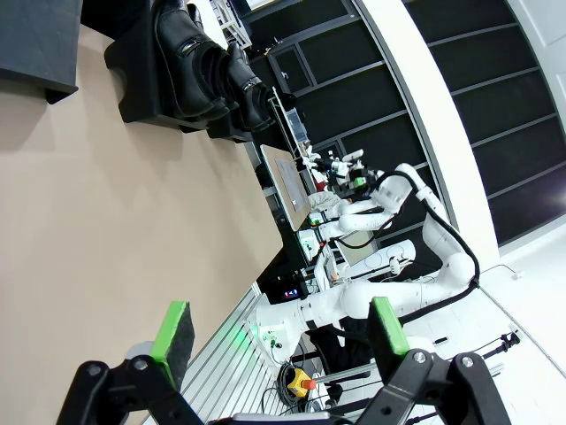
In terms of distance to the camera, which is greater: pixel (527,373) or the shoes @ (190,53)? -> Pixel (527,373).
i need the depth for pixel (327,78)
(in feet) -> About 15.3 ft.
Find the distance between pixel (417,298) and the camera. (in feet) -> About 2.8 ft.
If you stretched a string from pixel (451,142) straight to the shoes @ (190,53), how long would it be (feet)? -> About 14.5 ft.
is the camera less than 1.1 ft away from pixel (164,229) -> No.
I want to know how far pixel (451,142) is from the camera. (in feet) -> About 13.2 ft.
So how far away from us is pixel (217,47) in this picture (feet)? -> About 1.6 ft.
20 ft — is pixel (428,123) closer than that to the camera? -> Yes.
